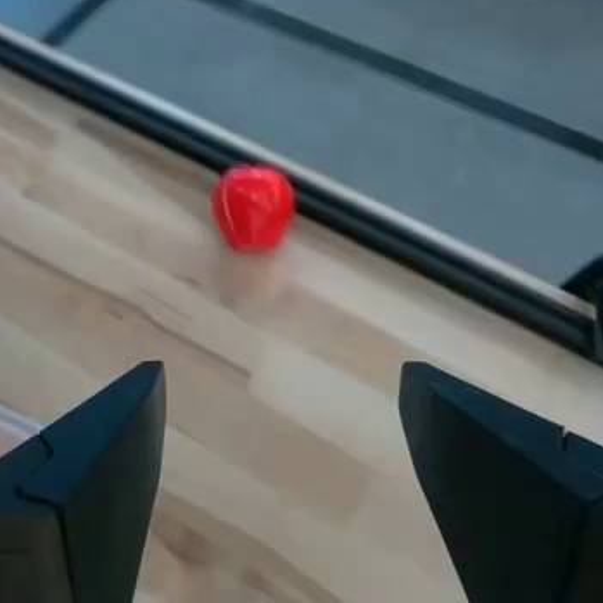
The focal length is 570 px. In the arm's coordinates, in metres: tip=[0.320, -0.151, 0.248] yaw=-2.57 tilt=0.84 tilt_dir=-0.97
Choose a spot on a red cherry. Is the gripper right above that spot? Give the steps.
Red cherry: pixel (253, 196)
Going straight down, the gripper lands at: (276, 518)
Gap right in the picture ≈ -0.013 m
Gap up in the picture ≈ 0.201 m
Picture right, in the arm's axes = (cos(yaw), sin(yaw)) = (cos(-2.57), sin(-2.57)) = (-0.841, -0.541)
Picture up, in the arm's axes = (-sin(yaw), cos(yaw)) = (0.541, -0.841)
Move = gap right × picture right + gap up × picture up = -0.013 × (-0.841, -0.541) + 0.201 × (0.541, -0.841) = (0.120, -0.162) m
Goal = tip + move = (0.320, -0.151) + (0.120, -0.162) = (0.440, -0.313) m
Distance to move = √(0.120² + (-0.162)²) = 0.202 m
Lined up (within 0.02 m)? 0.202 ≥ 0.02, so no
